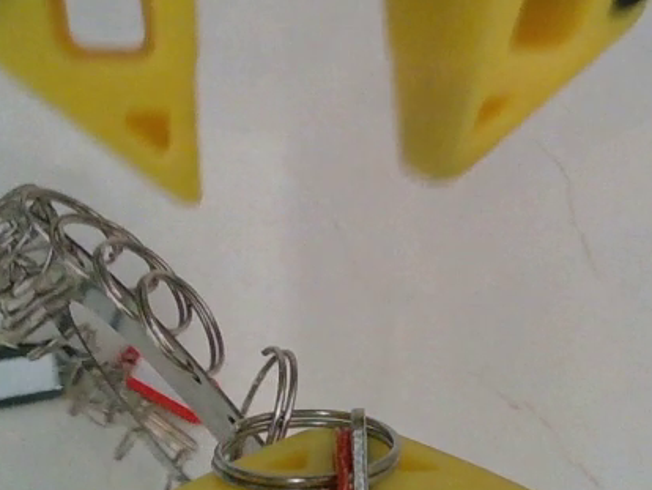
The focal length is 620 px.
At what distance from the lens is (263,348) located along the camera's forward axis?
28.7 centimetres

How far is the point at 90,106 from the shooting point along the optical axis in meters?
0.07

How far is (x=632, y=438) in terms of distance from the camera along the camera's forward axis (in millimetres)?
351

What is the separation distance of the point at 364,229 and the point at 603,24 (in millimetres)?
241

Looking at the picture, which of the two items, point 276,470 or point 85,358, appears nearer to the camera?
point 276,470

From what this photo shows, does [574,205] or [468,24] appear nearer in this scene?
[468,24]

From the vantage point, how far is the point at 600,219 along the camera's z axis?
391 mm

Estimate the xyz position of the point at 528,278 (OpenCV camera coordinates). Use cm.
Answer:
(11.8, 1.9, 35.6)

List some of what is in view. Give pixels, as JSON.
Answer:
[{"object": "silver keyring", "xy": [304, 454]}]

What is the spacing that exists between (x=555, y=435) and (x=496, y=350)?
2.21 inches

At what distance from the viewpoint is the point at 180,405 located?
26.3 centimetres

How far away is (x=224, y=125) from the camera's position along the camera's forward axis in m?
0.31

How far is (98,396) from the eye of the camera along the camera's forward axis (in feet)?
0.84

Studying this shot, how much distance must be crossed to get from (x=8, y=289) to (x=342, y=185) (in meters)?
0.17

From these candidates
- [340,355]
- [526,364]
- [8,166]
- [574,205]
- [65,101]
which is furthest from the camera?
[574,205]

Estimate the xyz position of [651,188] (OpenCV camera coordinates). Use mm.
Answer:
(224, -39, 417)

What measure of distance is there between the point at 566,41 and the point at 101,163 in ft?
0.79

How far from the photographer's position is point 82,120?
72 mm
